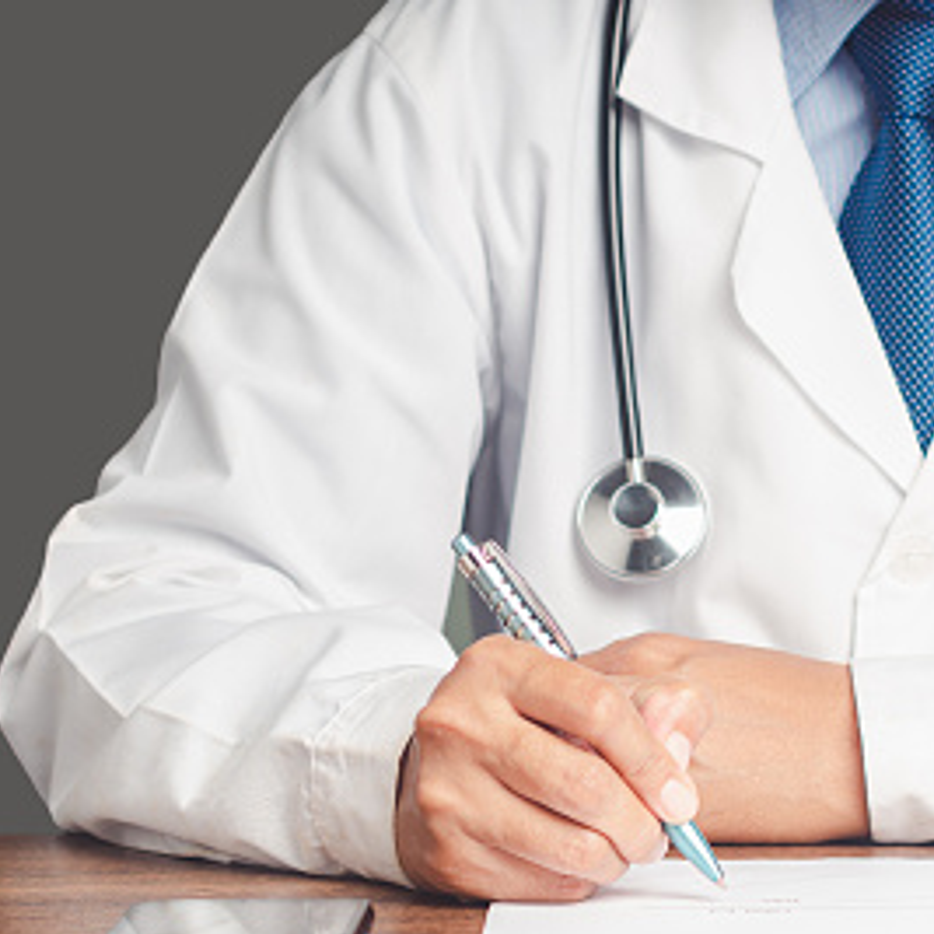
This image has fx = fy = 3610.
From where the picture was taken, the silver pen is about one hundred twenty-five centimetres away.
From where the picture was taken, the stethoscope chest piece is about one hundred forty-nine centimetres away.
From where the picture was taken, the lab coat cuff at <365, 771> is about one hundred twenty-five centimetres away.
From where the picture was taken, the spot at <914, 690> is about one hundred thirty-two centimetres away.
From where the picture was taken, the spot at <711, 92> is about one hundred fifty-three centimetres away.
From where the picture was taken, the spot at <344, 645> is about one hundred thirty-two centimetres away.
The camera depth at the spot at <750, 404> is one hundred fifty centimetres.
